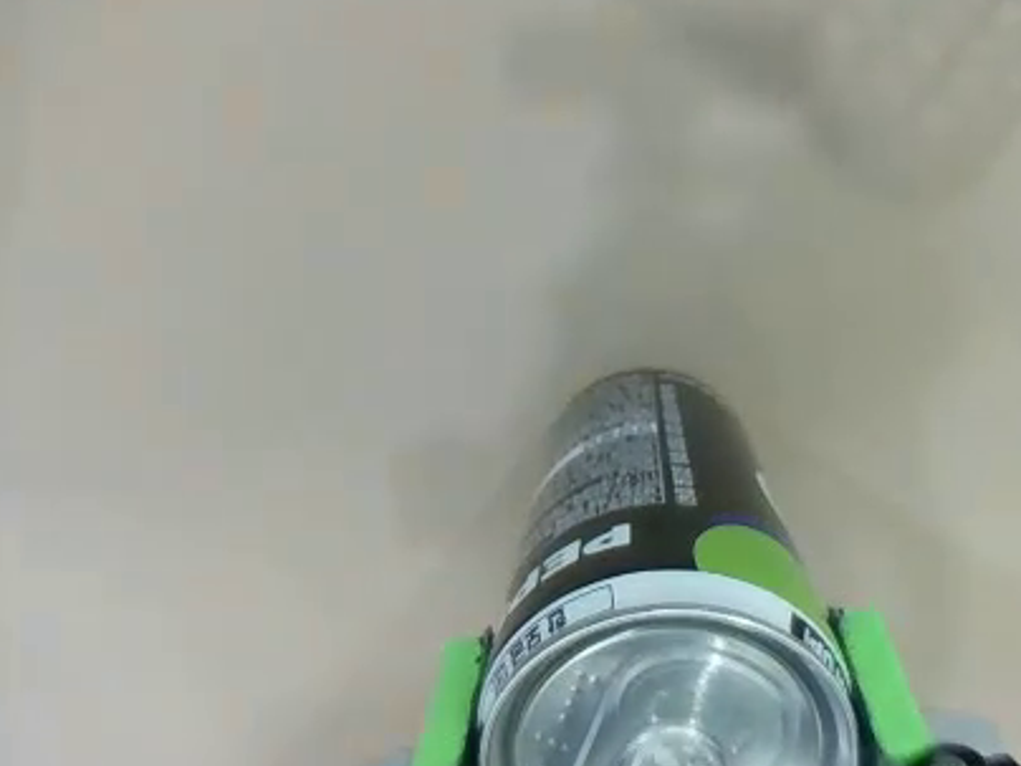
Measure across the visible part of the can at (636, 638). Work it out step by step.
Actual span ≈ 4.8 cm
Endpoints: (494, 638), (835, 638)
Span in the image = 835 - 494 = 341 px
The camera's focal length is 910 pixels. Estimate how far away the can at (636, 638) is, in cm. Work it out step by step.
Depth = focal length · actual span / span in the image = 910 · 4.8 / 341 = 12.8 cm
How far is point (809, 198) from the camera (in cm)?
24.1
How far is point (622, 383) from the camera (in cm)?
23.6
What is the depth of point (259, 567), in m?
0.257
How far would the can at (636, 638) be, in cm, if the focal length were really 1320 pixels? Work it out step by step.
Depth = focal length · actual span / span in the image = 1320 · 4.8 / 341 = 18.6 cm
